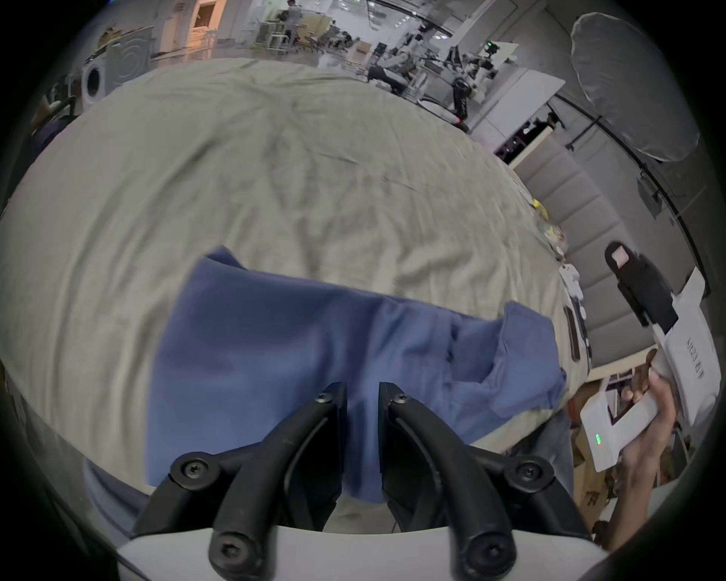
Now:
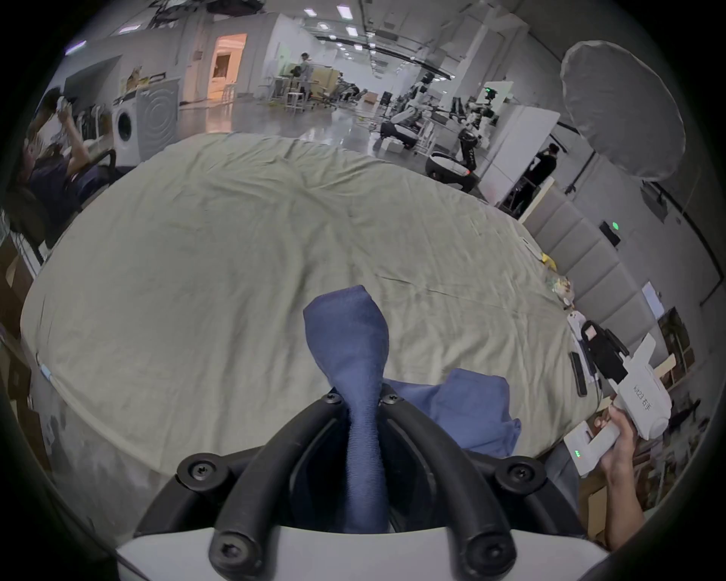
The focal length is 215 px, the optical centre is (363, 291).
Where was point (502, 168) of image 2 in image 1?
[495, 124]
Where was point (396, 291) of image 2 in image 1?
[335, 169]
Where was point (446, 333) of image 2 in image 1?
[409, 232]
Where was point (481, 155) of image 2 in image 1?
[474, 108]
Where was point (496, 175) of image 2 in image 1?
[488, 129]
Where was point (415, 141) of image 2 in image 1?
[404, 87]
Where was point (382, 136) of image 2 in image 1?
[369, 79]
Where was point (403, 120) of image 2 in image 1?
[394, 65]
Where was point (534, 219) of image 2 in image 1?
[526, 165]
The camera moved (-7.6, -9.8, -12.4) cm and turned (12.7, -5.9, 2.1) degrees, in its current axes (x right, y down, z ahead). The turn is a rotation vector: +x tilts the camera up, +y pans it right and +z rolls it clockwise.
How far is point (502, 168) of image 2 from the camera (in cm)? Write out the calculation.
Match in image 1: (495, 124)
Lens distortion: too large to triangulate
Estimated depth ≈ 239.5 cm
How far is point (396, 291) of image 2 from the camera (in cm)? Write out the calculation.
Match in image 1: (335, 169)
Lens distortion: too large to triangulate
Estimated depth ≈ 40.2 cm
